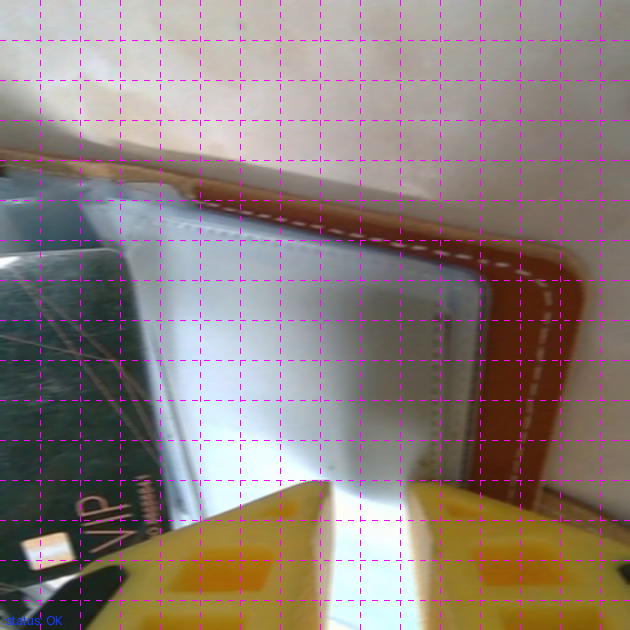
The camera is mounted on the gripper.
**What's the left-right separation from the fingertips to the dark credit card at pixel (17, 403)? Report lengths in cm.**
left: 6.7

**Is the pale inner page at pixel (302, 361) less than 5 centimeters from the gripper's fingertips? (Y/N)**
Y

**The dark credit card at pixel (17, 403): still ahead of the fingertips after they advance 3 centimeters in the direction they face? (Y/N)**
N

